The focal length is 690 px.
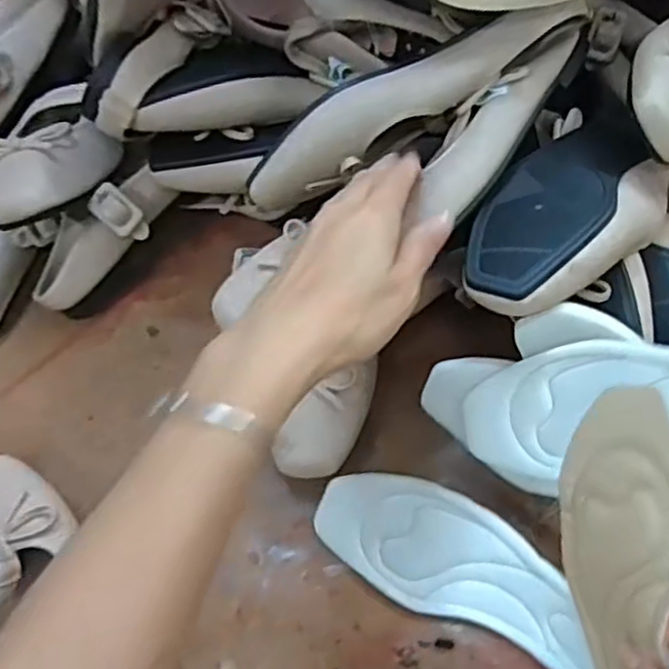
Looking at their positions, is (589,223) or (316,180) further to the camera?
(316,180)

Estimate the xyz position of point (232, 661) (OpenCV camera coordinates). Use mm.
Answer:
(-61, 203, 429)

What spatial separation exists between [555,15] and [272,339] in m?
0.28

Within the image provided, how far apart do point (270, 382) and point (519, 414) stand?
177 millimetres

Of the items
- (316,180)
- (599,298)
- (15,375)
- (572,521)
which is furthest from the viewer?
(15,375)

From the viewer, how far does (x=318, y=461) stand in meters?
0.45

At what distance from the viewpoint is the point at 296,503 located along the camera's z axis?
47.0cm

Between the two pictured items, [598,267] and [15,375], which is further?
[15,375]

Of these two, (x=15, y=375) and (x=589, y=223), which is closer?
(x=589, y=223)

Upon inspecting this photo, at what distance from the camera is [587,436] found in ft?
1.10

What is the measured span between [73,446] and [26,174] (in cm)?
18.8

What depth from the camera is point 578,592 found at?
0.35 m

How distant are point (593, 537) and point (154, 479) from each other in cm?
21.9

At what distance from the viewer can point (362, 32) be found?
0.53 m

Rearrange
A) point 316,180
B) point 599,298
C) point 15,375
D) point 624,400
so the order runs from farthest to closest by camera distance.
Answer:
point 15,375, point 316,180, point 599,298, point 624,400

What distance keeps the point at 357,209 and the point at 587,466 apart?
0.568ft

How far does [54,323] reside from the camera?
58.7cm

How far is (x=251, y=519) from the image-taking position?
468 mm

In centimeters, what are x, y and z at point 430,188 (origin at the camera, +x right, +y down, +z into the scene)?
(5.8, -8.5, 40.5)

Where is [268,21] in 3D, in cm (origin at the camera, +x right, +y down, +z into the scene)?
(-4.6, -24.0, 55.8)

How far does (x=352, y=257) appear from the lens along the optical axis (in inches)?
12.34

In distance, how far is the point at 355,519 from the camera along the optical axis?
446 mm

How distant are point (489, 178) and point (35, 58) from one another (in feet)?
1.32
